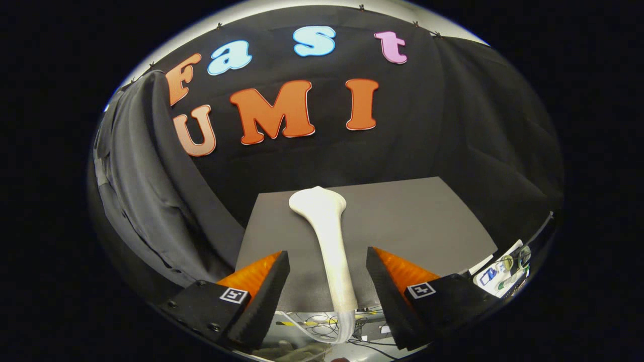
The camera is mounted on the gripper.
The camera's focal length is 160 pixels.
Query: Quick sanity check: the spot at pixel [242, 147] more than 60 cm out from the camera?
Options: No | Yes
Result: Yes
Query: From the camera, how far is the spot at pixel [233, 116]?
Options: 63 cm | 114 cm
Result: 63 cm
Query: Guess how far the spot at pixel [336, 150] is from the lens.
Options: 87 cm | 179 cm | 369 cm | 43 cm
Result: 87 cm
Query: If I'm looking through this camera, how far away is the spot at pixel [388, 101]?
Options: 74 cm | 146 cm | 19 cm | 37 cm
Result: 74 cm
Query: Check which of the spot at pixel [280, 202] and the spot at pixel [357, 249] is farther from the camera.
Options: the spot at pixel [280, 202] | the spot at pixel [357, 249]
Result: the spot at pixel [280, 202]
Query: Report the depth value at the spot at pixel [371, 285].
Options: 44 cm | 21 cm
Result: 21 cm
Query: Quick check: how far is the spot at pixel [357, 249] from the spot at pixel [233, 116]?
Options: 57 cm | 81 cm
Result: 81 cm
